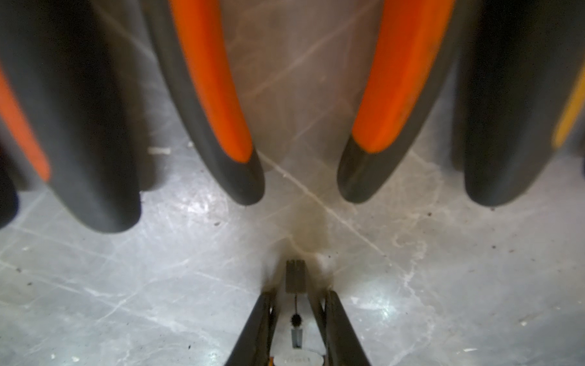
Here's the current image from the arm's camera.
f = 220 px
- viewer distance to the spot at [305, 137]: 60 mm
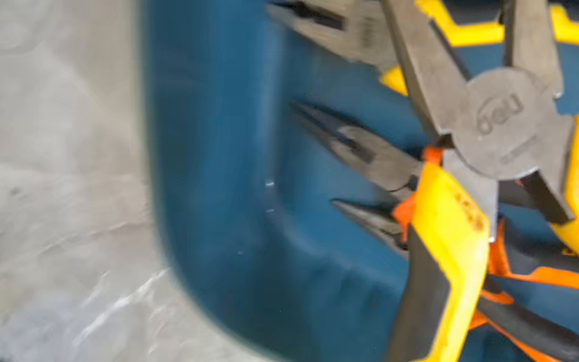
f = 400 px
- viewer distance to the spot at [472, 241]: 68 mm
